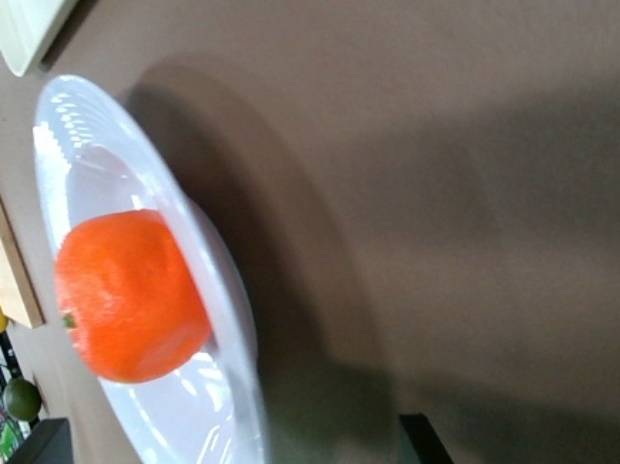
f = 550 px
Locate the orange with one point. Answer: (x=130, y=295)
